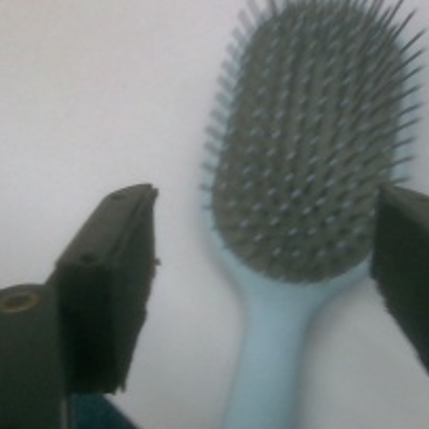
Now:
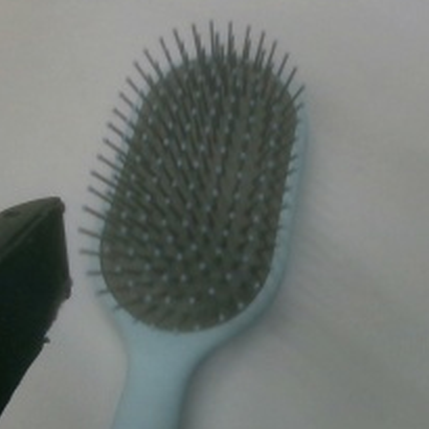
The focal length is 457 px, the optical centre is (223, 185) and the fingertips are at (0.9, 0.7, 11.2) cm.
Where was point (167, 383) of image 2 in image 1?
[287, 332]
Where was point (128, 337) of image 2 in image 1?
[248, 289]
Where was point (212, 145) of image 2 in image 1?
[328, 97]
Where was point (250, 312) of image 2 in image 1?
[361, 267]
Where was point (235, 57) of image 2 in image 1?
[348, 2]
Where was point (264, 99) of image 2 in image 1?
[380, 47]
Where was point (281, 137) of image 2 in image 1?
[397, 86]
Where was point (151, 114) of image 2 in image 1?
[265, 66]
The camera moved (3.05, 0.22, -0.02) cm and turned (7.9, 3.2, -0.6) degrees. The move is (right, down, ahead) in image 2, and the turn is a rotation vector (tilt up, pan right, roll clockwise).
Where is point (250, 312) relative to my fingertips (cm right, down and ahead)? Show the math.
Same point in image 1: (361, 267)
Lens distortion: small
Corrected for the turn = (361, 267) rotated by (-7.9, -3.2, 0.6) degrees = (337, 334)
Shift in x = 337 - 250 = 87 px
Pixels from centre = 337 - 223 = 114 px
Depth = (focal length * move right - pixels from centre * move ahead) / shift = (457 * 3.05 - 114 * (-0.02)) / 87 = (1393.85 - (-2.28)) / 87 = 1396.13 / 87 = 16.0 cm
Right of the camera = (x - centre x) * depth / focal length = (250 - 223) * 16.0 / 457 = 0.9 cm
Down from the camera = (y - centre y) * depth / focal length = (312 - 185) * 16.0 / 457 = 4.4 cm
Offset = (right, down, depth) - fingertips = (0.9, 4.4, 16.0) - (0.9, 0.7, 11.2) = (0.0, 3.7, 4.8) cm
Between the fingers? no
